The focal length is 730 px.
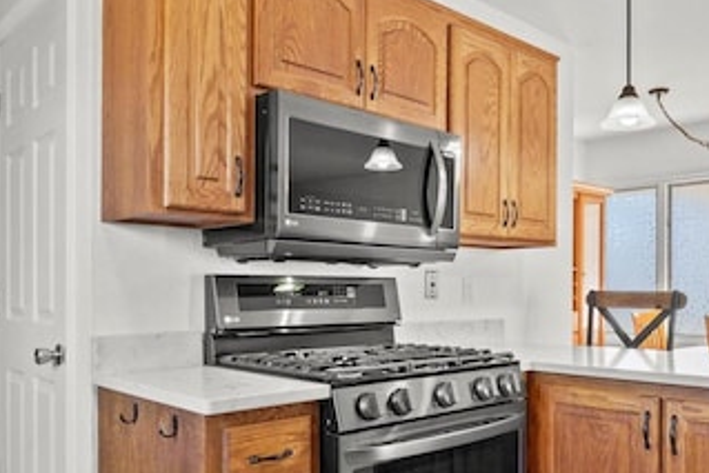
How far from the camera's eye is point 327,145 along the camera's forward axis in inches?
84.7

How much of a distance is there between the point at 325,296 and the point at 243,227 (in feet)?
1.56

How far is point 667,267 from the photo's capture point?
6038 mm

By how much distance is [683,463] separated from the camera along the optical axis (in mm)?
1850

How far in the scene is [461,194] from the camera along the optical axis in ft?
8.58

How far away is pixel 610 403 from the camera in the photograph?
2.04 m

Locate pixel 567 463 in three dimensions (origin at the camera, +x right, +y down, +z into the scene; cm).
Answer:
(66, 70, 215)

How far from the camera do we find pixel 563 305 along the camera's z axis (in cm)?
355

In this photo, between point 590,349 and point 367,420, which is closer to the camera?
point 367,420

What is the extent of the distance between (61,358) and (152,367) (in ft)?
0.88

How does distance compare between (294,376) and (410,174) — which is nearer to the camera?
(294,376)

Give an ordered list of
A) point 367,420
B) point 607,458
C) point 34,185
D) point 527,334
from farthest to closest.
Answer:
1. point 527,334
2. point 34,185
3. point 607,458
4. point 367,420

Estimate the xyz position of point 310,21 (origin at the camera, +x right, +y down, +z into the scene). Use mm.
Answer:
(-123, -617, 2224)

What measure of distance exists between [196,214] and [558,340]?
217cm

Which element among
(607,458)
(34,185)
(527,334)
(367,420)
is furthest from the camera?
(527,334)

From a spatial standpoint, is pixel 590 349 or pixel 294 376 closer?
pixel 294 376

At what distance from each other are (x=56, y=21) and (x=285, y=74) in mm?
728

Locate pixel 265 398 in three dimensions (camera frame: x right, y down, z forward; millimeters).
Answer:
(-190, 353, 1551)

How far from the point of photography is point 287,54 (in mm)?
2161

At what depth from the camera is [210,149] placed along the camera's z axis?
1.95 meters

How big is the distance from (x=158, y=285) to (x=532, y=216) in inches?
60.3

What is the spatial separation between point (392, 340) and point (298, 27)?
3.70 ft

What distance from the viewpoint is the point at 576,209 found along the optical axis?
5139 millimetres
